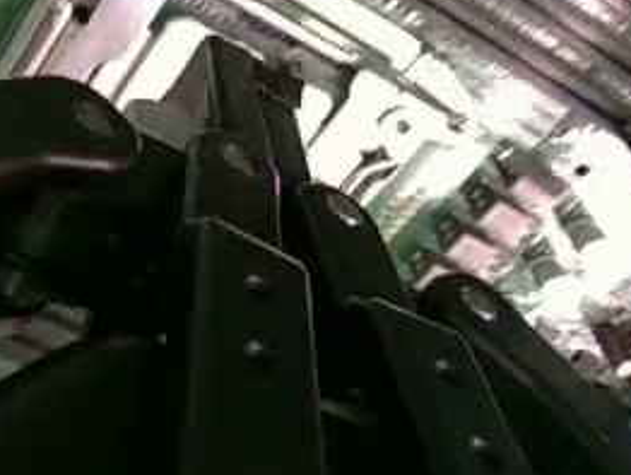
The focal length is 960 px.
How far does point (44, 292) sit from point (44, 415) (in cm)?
3.2

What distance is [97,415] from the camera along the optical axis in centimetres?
7.9

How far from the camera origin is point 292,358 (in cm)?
8.7

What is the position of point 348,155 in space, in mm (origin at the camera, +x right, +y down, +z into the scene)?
(6, -17, 203)

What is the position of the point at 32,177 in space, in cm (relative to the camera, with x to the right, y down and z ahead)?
(-3.0, -0.6, 9.7)

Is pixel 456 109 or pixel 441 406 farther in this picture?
pixel 456 109

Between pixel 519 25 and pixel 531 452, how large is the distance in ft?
0.351

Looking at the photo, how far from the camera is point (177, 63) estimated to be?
0.183 metres

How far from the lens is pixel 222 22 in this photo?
0.598ft

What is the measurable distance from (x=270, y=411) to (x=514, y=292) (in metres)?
0.166

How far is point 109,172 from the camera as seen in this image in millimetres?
104

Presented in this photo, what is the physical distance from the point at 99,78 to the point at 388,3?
0.058m

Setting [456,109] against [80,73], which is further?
[456,109]

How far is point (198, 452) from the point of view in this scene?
2.80 inches

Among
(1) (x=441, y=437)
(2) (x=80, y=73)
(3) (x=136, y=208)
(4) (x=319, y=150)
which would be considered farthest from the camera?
(4) (x=319, y=150)

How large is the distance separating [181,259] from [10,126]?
0.079 ft

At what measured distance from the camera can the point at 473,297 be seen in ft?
0.412

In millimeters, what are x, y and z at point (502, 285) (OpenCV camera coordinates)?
(43, 11, 237)

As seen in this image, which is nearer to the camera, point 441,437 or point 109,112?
point 441,437

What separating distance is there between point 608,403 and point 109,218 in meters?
0.061

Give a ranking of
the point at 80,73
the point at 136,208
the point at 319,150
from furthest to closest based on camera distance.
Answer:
the point at 319,150, the point at 80,73, the point at 136,208

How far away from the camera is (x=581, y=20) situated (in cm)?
19.3

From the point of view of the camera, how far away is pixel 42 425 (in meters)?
0.075
